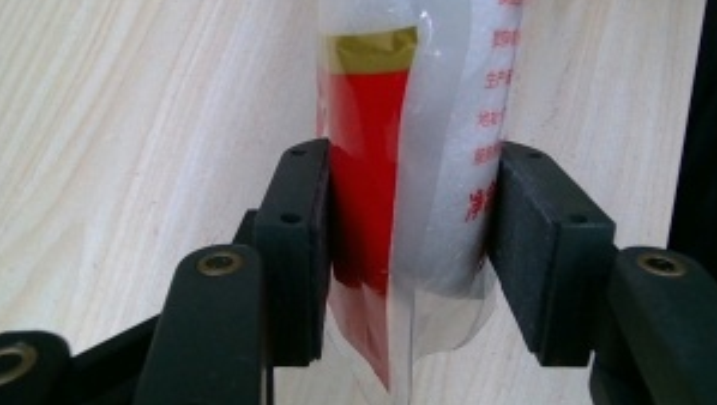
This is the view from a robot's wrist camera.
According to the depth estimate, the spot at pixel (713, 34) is thirty-two centimetres from the camera.
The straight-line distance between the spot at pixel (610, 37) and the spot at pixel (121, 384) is twenty-four centimetres.
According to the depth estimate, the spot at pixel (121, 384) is seven centimetres from the camera.
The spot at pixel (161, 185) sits twenty-three centimetres from the camera.
